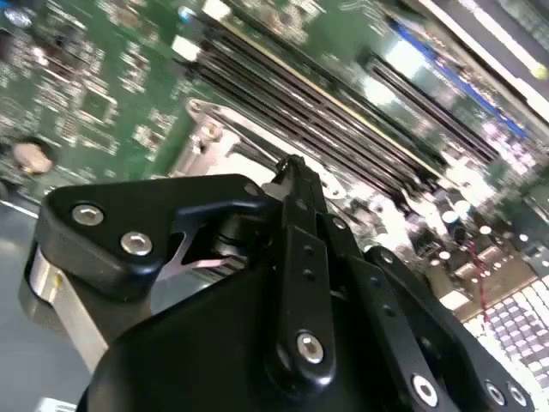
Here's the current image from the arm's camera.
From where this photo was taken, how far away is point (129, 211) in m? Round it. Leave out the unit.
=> 0.08
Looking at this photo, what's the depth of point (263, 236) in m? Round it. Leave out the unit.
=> 0.11
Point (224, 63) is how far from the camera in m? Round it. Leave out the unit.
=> 0.16
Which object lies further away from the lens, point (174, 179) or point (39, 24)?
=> point (39, 24)
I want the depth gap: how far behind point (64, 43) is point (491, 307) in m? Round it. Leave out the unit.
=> 0.05
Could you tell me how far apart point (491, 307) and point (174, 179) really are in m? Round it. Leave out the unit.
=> 0.21
